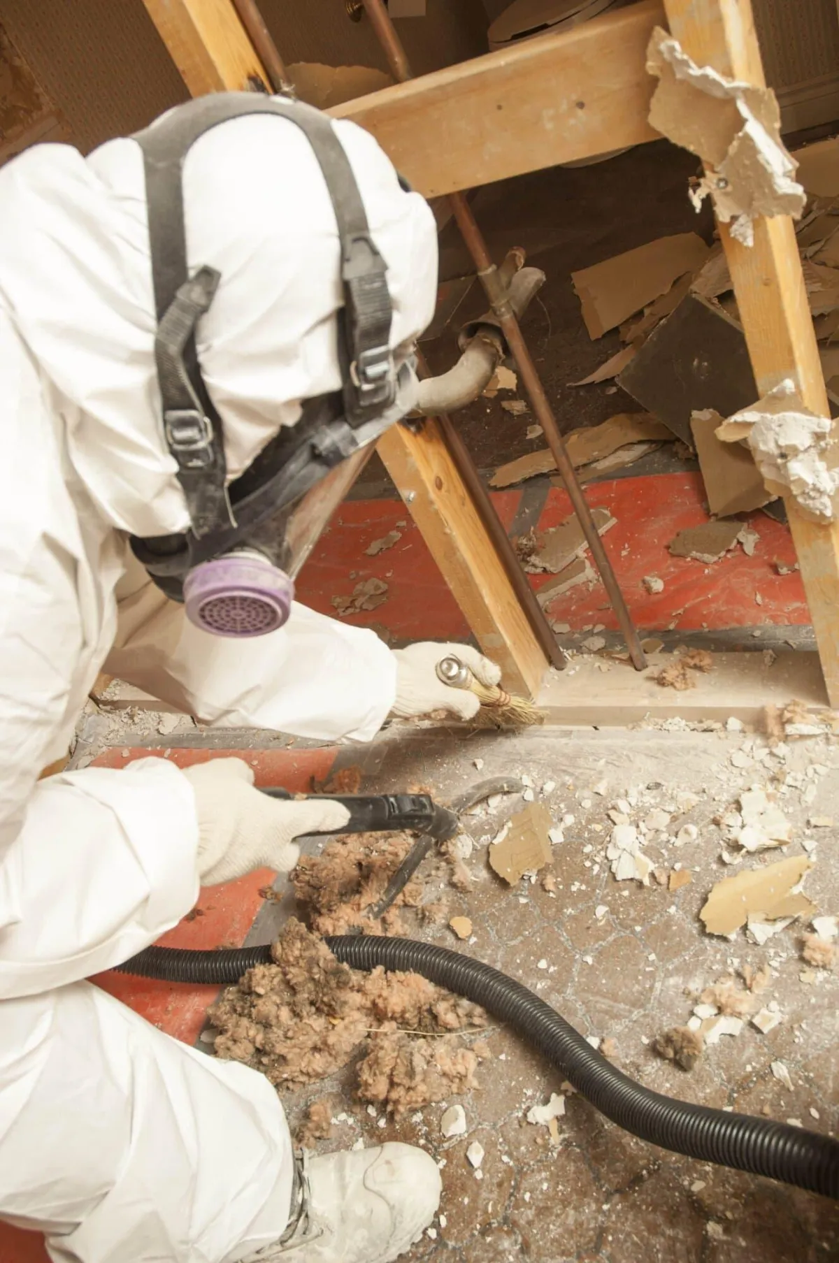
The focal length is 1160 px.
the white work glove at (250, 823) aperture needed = 0.10 meters.
